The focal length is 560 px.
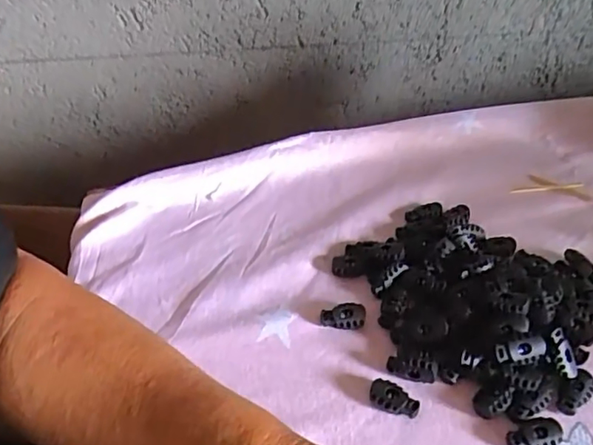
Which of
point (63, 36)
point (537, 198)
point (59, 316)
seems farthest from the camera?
point (63, 36)

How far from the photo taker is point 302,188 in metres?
0.460

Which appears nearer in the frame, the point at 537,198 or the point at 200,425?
the point at 200,425

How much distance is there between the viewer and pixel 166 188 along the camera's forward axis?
45.0 centimetres

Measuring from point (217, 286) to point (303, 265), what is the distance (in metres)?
0.062

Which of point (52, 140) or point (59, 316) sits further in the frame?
point (52, 140)

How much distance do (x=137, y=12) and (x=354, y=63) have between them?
28.9 centimetres

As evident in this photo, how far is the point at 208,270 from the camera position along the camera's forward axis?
0.403 m

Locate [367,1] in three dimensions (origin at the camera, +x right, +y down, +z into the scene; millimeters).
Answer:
(90, -280, 712)

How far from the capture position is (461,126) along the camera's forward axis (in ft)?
1.603

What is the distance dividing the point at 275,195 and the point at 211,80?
1.193 feet

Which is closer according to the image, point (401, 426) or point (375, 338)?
point (401, 426)

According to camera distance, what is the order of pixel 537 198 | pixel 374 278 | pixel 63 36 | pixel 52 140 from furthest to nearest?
pixel 52 140 > pixel 63 36 > pixel 537 198 > pixel 374 278

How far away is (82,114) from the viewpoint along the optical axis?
2.558 feet

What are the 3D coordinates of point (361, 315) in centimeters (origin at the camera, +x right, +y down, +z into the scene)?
(4.2, 5.9, 36.0)

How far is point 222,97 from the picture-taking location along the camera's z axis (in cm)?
78.0

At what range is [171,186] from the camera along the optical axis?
450 mm

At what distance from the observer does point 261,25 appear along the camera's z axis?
71.5cm

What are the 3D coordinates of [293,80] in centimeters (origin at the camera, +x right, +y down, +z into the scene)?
(-0.5, -19.6, 77.6)

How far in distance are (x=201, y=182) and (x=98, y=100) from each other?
387 millimetres

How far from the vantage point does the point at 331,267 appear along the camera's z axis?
398 millimetres

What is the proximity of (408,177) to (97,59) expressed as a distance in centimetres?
46.9

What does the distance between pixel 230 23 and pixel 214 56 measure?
5.2 centimetres
